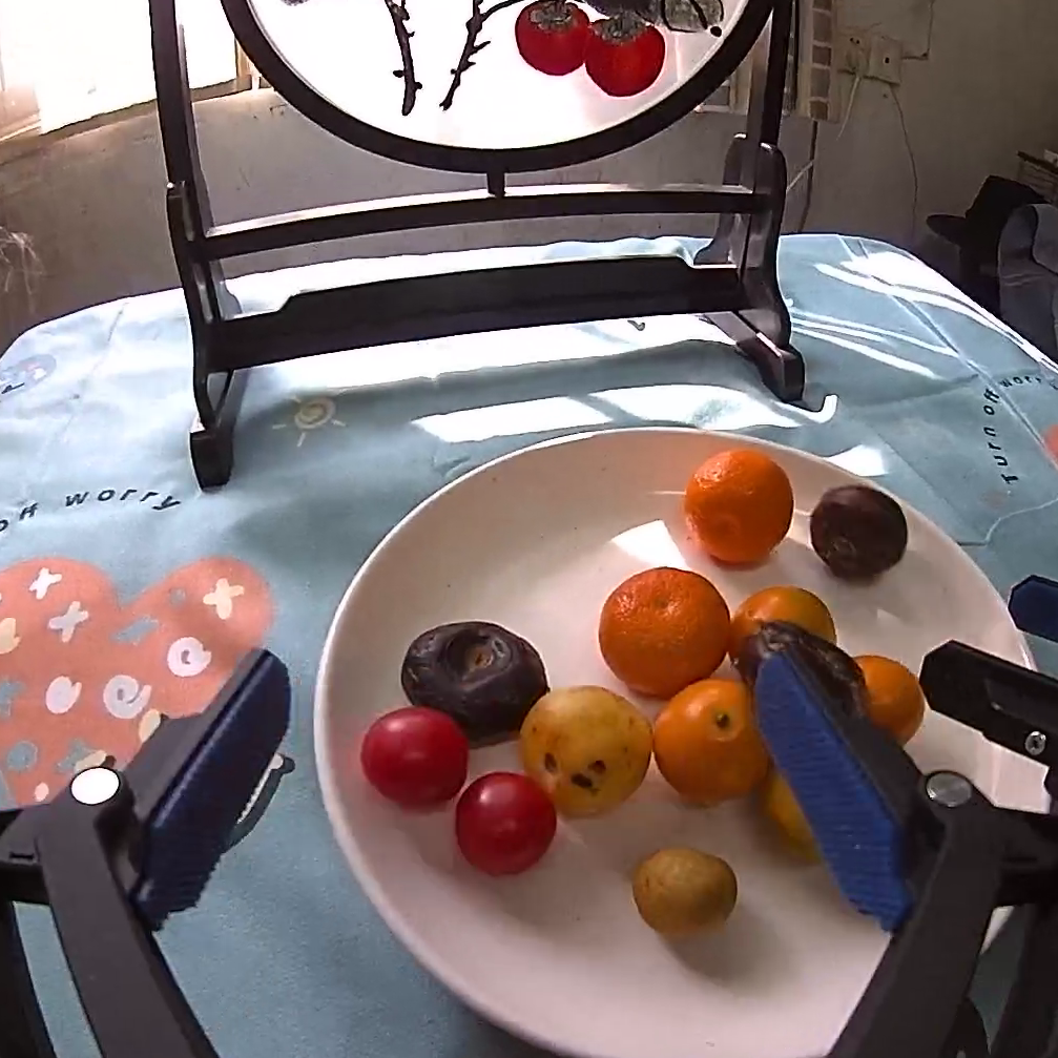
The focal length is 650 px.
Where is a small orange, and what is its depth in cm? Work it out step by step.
Location: (663, 634)
Edge pixels: (605, 662), (721, 597)
Size in the image = √((721 - 605)² + (662 - 597)²) = 133 px
Physical size ≈ 4.4 cm
Distance = focal length · physical size / size in the image = 650 · 4.4 / 133 = 21.5 cm
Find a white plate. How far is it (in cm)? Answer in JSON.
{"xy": [552, 951], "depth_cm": 14.3}
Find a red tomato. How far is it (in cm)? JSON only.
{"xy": [417, 747], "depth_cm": 16.9}
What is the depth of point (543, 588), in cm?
25.4
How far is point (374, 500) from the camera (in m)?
0.290
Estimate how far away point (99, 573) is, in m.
0.246
